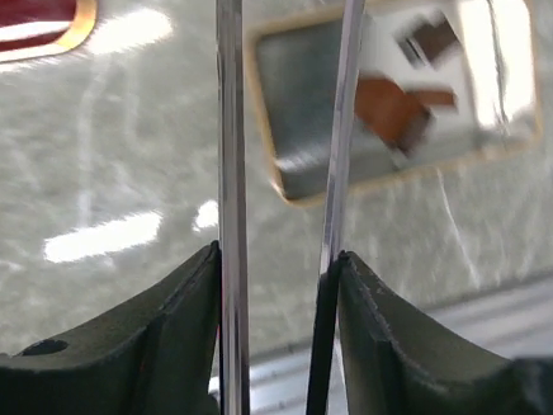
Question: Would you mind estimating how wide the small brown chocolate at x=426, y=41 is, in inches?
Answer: 1.4

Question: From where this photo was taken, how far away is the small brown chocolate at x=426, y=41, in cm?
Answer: 35.2

